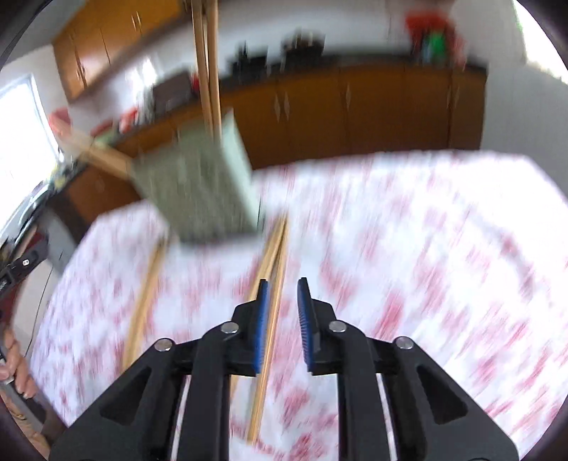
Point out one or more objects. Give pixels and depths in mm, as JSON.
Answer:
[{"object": "green slotted utensil holder", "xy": [199, 188], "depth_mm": 219}]

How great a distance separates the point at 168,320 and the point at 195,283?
5.6 cm

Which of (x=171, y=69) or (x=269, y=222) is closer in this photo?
(x=269, y=222)

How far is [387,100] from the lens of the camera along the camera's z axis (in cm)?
104.8

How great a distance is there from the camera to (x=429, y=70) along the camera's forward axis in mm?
836

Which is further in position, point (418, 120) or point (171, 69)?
point (171, 69)

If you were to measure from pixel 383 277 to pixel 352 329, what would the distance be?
0.452ft

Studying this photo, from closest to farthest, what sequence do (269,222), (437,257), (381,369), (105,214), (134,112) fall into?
(381,369), (437,257), (269,222), (105,214), (134,112)

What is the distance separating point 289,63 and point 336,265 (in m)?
1.433

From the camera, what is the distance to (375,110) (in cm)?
110.8

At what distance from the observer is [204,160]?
0.631ft

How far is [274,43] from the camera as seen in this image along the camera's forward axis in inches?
47.85

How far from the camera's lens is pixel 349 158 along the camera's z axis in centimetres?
137.4

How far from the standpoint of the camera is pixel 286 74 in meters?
1.007

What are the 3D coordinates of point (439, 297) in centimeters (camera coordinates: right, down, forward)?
(14.6, 6.3, 16.0)

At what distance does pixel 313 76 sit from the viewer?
1.006 meters

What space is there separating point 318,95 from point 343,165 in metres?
1.004

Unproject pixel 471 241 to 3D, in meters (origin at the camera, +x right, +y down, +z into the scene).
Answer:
(0.221, 0.013, 0.188)
